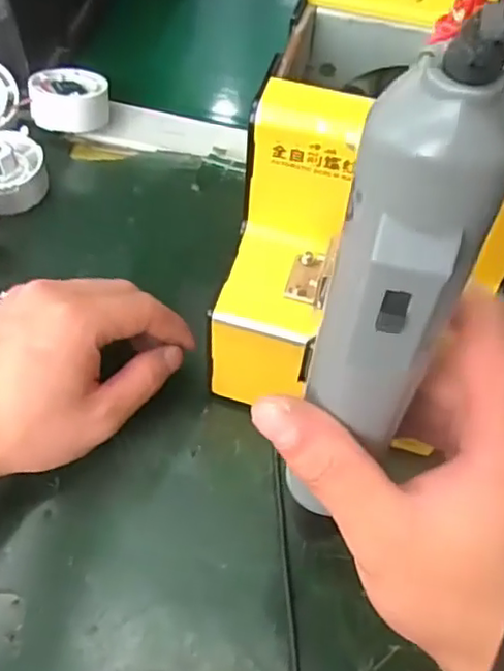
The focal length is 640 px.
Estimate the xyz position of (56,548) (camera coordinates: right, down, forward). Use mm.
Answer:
(-96, 105, 301)

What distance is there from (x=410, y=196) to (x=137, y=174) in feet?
1.15

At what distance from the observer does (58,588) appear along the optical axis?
28.9cm

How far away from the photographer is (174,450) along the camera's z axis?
33.8 centimetres

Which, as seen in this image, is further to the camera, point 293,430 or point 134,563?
point 134,563

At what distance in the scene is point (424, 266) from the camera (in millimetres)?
141

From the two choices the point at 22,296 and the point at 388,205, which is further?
the point at 22,296

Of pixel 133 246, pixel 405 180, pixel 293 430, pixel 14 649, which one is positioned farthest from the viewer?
pixel 133 246

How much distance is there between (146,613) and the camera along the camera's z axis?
289mm

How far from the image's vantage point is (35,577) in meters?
0.29

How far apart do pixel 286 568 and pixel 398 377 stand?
0.17 m

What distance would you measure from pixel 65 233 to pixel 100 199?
0.118ft

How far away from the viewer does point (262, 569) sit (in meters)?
0.30

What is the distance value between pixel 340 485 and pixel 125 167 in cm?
33.6

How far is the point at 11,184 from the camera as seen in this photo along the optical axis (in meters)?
0.43

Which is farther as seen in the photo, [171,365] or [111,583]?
[171,365]

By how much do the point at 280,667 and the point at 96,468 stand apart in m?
0.13

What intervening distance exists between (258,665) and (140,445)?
12.6cm

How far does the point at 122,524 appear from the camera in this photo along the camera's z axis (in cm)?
31.1

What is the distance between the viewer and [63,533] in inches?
12.04

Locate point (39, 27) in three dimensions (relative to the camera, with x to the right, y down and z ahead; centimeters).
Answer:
(-15.7, -22.4, 48.7)

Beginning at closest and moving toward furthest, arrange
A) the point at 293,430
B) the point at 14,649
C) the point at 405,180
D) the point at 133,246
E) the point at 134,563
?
1. the point at 405,180
2. the point at 293,430
3. the point at 14,649
4. the point at 134,563
5. the point at 133,246

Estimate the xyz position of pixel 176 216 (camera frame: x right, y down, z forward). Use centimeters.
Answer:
(-5.1, -7.8, 43.6)
